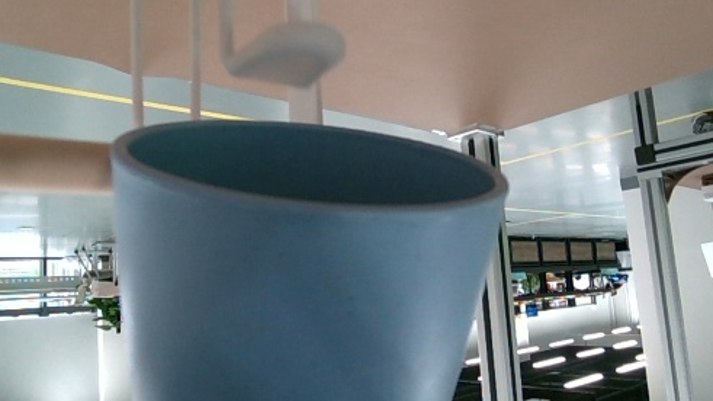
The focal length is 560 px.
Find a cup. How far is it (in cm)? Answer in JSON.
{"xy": [302, 347], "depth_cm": 8.9}
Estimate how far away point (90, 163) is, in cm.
14.1
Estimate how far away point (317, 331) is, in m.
0.09
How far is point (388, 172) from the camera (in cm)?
13.7
